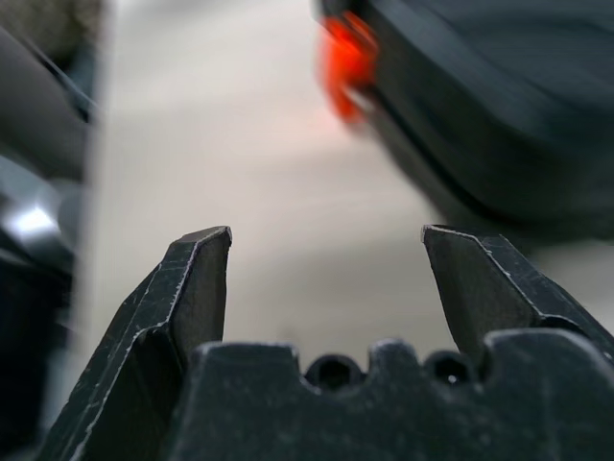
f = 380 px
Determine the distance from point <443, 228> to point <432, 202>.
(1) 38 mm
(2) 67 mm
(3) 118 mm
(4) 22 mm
(2) 67 mm
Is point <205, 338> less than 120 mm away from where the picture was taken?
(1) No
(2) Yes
(2) Yes
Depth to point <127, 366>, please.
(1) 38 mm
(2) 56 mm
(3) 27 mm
(2) 56 mm
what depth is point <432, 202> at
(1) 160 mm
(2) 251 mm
(1) 160 mm
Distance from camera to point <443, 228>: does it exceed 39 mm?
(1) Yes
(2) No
(1) Yes
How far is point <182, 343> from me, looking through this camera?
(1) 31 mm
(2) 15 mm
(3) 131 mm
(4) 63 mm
(4) 63 mm
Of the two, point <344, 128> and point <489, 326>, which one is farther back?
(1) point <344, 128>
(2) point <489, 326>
(1) point <344, 128>
